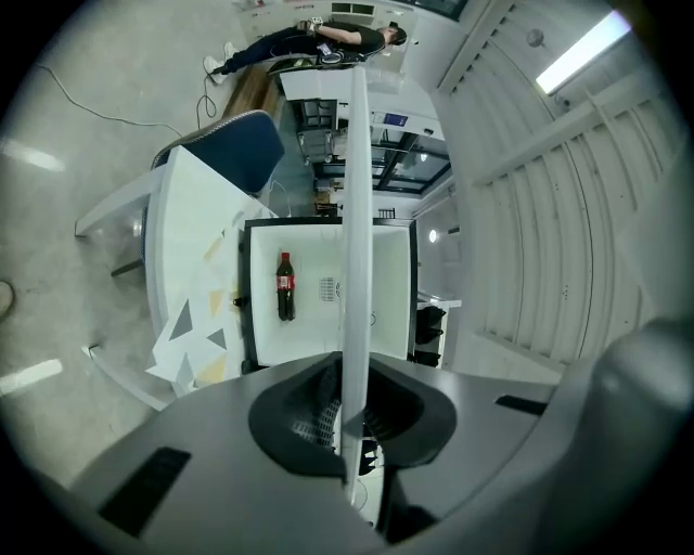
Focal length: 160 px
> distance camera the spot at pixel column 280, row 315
Approximately 0.53 m.
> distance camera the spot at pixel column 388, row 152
Approximately 3.69 m.
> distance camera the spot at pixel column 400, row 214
Approximately 5.77 m.
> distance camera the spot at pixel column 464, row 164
Approximately 1.57 m.
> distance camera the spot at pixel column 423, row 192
Approximately 5.38 m.
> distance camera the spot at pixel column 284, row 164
Approximately 2.10 m.
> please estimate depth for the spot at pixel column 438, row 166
The spot at pixel column 438, row 166 sits about 3.89 m away.
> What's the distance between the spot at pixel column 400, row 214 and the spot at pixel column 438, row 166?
Roughly 2.18 m in a straight line.
